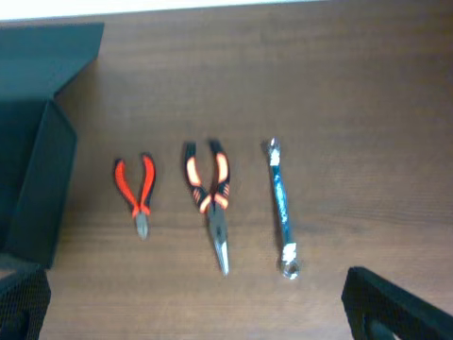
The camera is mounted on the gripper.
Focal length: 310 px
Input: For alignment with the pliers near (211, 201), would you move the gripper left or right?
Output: right
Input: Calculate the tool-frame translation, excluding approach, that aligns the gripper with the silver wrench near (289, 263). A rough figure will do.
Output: 10cm right and 16cm down
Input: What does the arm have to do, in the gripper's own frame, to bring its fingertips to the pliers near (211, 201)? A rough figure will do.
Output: 2cm right, 11cm down and 24cm forward
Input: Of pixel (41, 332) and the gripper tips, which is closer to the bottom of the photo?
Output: pixel (41, 332)
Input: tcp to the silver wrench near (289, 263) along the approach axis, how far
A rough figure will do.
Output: 19cm
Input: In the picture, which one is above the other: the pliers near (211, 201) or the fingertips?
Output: the pliers near (211, 201)
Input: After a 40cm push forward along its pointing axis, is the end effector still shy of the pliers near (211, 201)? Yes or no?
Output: no
